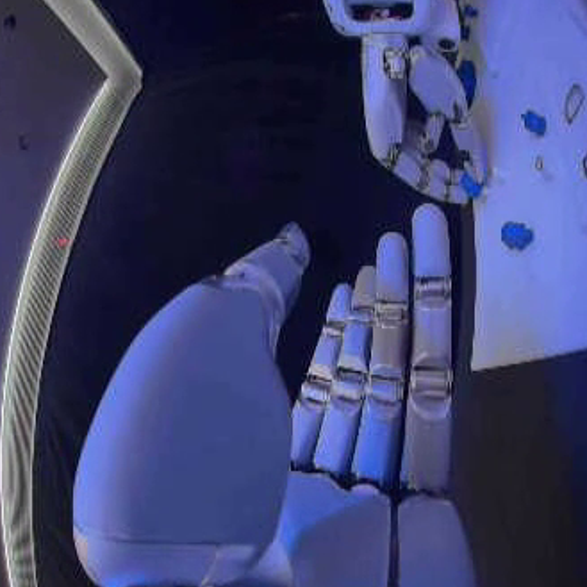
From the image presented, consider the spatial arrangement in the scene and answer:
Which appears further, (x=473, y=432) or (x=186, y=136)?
(x=186, y=136)

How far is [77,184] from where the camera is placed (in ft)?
3.362

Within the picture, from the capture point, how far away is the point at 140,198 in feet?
3.167

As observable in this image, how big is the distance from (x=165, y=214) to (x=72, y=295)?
0.644m

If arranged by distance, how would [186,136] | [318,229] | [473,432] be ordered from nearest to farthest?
[473,432]
[318,229]
[186,136]

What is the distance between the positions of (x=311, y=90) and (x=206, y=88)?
0.612 meters

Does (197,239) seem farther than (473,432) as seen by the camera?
Yes

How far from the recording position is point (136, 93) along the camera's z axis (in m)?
1.383

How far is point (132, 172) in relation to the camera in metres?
1.046

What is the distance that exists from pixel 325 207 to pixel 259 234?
224 millimetres

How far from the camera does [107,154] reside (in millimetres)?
1195

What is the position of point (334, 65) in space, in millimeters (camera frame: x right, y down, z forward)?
(216, -869, 969)

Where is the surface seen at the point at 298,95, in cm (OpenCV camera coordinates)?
(4.1, -69.7, 94.5)

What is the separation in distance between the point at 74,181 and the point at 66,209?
160 millimetres

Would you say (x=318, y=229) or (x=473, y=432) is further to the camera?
(x=318, y=229)

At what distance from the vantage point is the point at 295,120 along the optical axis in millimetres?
903

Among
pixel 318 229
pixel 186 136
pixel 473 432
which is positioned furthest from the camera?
pixel 186 136

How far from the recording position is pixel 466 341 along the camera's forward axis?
0.245 metres

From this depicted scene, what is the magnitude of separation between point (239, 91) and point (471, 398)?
1.290 metres

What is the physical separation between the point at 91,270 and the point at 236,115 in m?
0.909

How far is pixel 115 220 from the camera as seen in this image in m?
0.966

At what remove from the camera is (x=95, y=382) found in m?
0.743

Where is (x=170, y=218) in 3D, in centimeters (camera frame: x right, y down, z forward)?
(-49.1, -25.5, 88.6)
